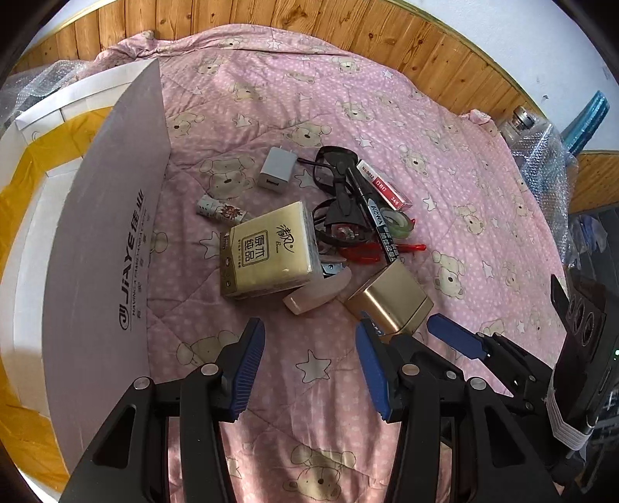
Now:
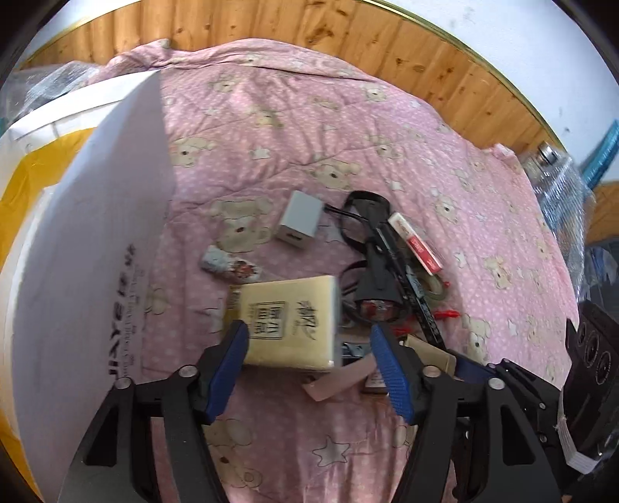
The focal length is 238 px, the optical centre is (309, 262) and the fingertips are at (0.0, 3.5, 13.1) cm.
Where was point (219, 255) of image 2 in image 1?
[210, 202]
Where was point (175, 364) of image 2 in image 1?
[176, 291]
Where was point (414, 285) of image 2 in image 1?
[375, 214]
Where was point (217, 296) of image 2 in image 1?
[210, 230]
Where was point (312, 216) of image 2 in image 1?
[287, 166]
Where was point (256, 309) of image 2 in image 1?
[244, 242]
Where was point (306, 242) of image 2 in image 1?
[283, 188]
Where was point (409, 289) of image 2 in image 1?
[371, 217]
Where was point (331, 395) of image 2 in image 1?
[310, 309]
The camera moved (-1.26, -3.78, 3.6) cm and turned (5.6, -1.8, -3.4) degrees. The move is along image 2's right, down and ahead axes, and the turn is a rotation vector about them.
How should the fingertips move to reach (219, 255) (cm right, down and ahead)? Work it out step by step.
In image 1: (210, 202)
Lens distortion: too large to triangulate
Estimated depth ≈ 17.5 cm
Right of the camera ≈ -7.0 cm
Down from the camera ≈ -0.5 cm
Offset = (right, down, depth) - fingertips = (-7.0, -0.5, 17.5) - (0.0, 3.5, 13.1) = (-7.0, -4.0, 4.4) cm
Is that point where the fingertips would close? no
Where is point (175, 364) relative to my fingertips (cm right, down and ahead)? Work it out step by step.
In image 1: (176, 291)
Lens distortion: too large to triangulate
Estimated depth ≈ 13.8 cm
Right of the camera ≈ -9.5 cm
Down from the camera ≈ 7.3 cm
Offset = (right, down, depth) - fingertips = (-9.5, 7.3, 13.8) - (0.0, 3.5, 13.1) = (-9.5, 3.8, 0.7) cm
Is that point where the fingertips would close? no
